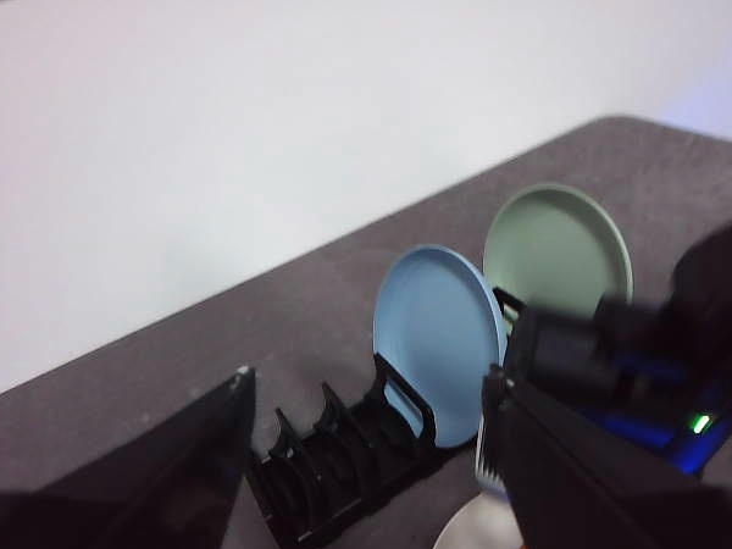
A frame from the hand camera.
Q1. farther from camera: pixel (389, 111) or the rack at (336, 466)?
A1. pixel (389, 111)

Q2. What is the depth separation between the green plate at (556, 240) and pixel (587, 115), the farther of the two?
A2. 47.0cm

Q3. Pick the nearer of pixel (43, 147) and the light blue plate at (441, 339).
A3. the light blue plate at (441, 339)

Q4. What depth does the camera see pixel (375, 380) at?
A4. 60.9cm

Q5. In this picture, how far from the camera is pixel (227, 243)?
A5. 85.7cm

